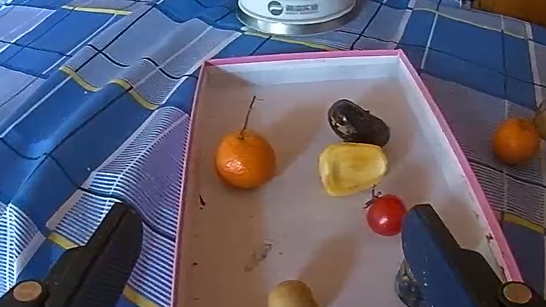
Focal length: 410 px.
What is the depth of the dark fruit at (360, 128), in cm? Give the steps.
Real size ≈ 5.1 cm
Opposite edges: (328, 109), (386, 143)
Size in the image = √((386 − 328)² + (143 − 109)²) = 67 px
Distance from the camera = focal length × real size / size in the image = 410 × 5.1 / 67 = 31.2 cm
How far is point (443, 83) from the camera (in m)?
0.382
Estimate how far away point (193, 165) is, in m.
0.283
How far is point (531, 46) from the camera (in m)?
0.449
